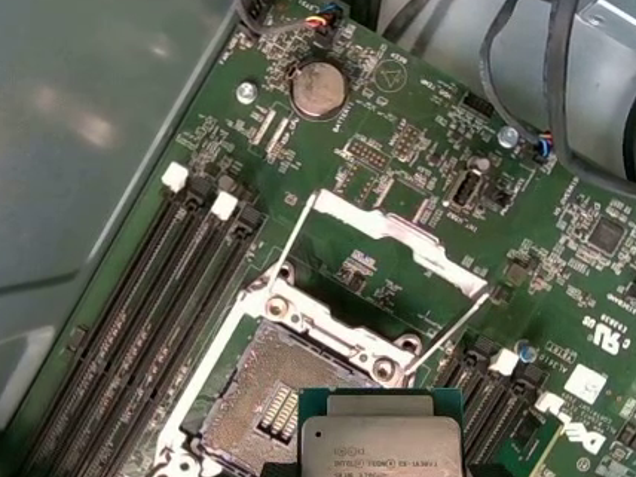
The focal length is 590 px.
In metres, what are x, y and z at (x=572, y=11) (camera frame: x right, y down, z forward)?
(0.067, -0.060, 0.151)

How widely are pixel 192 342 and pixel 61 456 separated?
69 mm

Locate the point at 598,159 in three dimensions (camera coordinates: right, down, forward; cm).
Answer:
(11.3, -3.2, 23.1)

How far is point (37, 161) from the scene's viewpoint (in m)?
0.15

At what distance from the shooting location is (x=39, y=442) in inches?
9.12

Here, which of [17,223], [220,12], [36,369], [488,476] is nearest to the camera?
[488,476]

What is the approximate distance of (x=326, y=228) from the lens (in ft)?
0.74

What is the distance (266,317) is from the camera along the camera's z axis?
0.22m

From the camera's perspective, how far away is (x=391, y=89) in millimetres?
222

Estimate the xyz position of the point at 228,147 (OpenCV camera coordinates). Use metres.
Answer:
(-0.034, -0.035, 0.225)

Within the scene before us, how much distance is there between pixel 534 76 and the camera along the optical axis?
0.23 metres

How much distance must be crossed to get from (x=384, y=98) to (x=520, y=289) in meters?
0.09

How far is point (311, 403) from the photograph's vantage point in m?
0.15

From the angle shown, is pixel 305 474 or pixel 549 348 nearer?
pixel 305 474

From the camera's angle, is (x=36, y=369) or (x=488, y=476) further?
(x=36, y=369)

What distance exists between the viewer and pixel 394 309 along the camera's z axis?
0.736 feet

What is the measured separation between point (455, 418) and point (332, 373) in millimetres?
76

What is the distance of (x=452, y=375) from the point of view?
21.8cm

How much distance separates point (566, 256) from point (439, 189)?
0.181 feet

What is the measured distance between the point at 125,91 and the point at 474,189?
121 mm

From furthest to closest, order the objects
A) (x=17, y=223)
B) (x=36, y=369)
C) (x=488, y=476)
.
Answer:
1. (x=36, y=369)
2. (x=17, y=223)
3. (x=488, y=476)

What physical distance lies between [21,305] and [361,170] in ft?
0.41

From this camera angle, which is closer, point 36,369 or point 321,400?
point 321,400
